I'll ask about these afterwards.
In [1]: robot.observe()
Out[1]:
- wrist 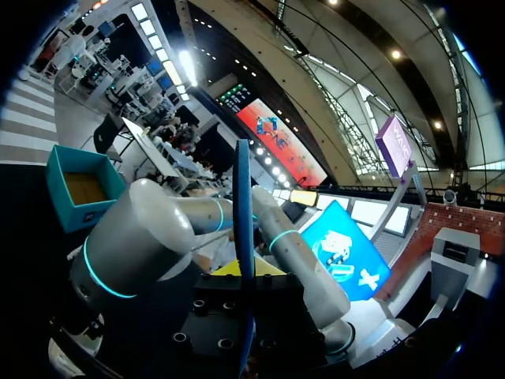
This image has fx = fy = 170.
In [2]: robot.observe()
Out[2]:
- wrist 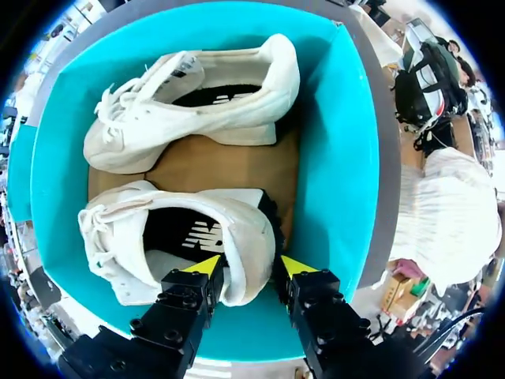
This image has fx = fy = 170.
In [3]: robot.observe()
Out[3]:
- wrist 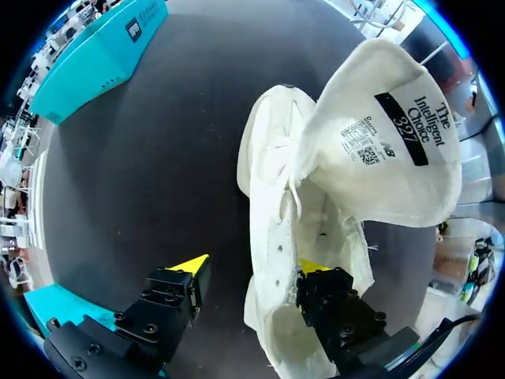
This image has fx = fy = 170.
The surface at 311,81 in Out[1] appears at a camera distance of 4.72 metres.
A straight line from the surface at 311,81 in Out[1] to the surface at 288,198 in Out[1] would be 4.53 metres long.
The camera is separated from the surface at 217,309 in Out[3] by 0.17 metres.
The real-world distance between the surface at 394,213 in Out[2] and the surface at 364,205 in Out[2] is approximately 0.26 metres.
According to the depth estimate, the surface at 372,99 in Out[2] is 0.08 metres from the camera.
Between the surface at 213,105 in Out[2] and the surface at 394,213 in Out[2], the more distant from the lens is the surface at 394,213 in Out[2].
